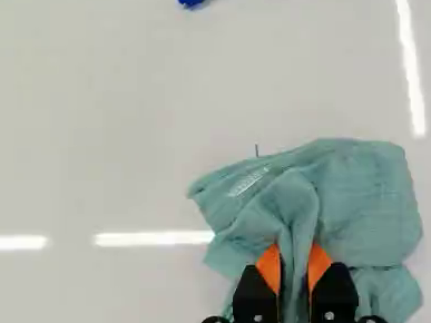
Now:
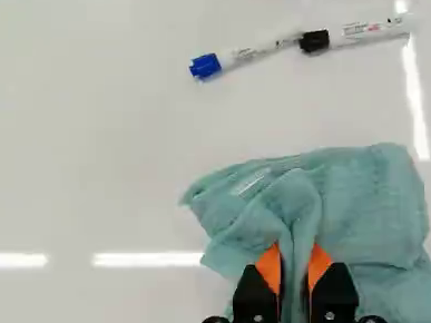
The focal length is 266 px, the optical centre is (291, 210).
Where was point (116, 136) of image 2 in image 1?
[110, 61]
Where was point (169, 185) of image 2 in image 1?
[162, 102]
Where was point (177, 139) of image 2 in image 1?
[167, 62]
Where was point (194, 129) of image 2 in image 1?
[183, 53]
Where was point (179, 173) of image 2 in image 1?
[171, 91]
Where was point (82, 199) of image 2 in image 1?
[82, 117]
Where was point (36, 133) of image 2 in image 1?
[36, 61]
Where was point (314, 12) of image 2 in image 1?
out of view
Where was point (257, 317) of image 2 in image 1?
on the gripper
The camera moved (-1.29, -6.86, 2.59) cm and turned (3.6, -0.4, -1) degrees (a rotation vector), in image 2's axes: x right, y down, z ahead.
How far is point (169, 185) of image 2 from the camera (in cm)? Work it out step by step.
Same point in image 1: (162, 102)
Lens distortion: small
Corrected for the turn = (162, 102) rotated by (-3.6, 0.4, 1) degrees = (169, 119)
Parallax in y = 119 - 185 = -66 px
Pixels from centre = 119 - 210 = -91 px
Depth = (focal length × move down - pixels from centre × move ahead) / parallax = (266 × (-6.86) - (-91) × 2.59) / (-66) = (-1824.76 - (-235.69)) / (-66) = -1589.07 / (-66) = 24.1 cm
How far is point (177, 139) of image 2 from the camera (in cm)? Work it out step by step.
Same point in image 1: (167, 62)
Lens distortion: small
Corrected for the turn = (167, 62) rotated by (-3.6, 0.4, 1) degrees = (176, 82)
Parallax in y = 82 - 139 = -57 px
Pixels from centre = 82 - 210 = -128 px
Depth = (focal length × move down - pixels from centre × move ahead) / parallax = (266 × (-6.86) - (-128) × 2.59) / (-57) = (-1824.76 - (-331.52)) / (-57) = -1493.24 / (-57) = 26.2 cm
